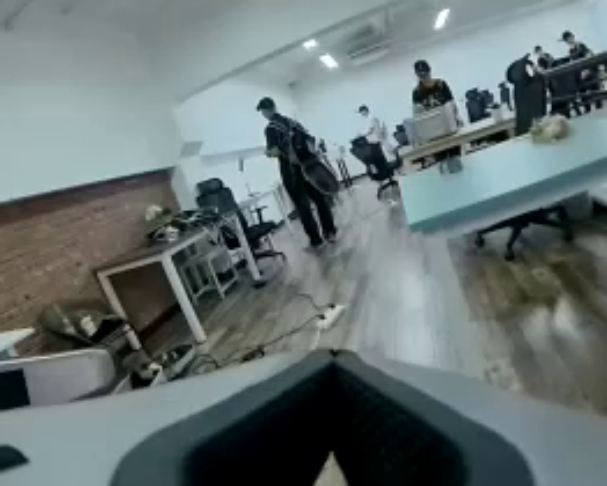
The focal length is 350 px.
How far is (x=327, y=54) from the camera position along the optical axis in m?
5.15

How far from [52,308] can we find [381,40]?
5.45m

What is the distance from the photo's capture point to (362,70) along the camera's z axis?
5.21 meters

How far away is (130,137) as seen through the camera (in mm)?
3177

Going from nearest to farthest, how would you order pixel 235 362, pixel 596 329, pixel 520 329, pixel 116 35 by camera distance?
1. pixel 596 329
2. pixel 520 329
3. pixel 235 362
4. pixel 116 35

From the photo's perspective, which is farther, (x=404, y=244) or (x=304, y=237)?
(x=304, y=237)

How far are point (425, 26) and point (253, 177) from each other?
3593mm

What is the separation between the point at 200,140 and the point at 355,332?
3133 mm

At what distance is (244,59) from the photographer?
322.5 centimetres

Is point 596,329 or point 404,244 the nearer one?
point 596,329

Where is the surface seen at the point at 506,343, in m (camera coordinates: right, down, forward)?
(0.818, 0.437, 1.307)

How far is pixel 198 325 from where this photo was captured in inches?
98.90

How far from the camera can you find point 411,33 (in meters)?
4.74

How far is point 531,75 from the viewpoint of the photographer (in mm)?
1618

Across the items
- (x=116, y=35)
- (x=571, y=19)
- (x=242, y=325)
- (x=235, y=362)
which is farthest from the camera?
(x=571, y=19)

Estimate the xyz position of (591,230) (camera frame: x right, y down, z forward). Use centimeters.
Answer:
(172.8, -2.0, 173.3)

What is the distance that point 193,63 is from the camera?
338.4 centimetres

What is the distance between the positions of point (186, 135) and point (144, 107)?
555mm

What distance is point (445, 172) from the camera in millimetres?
1174

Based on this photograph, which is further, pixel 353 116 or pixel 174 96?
pixel 353 116

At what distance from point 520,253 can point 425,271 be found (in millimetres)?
635

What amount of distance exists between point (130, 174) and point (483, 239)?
9.996 feet

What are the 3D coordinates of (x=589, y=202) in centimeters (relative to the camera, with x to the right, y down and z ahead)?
(187.6, -20.8, 188.1)
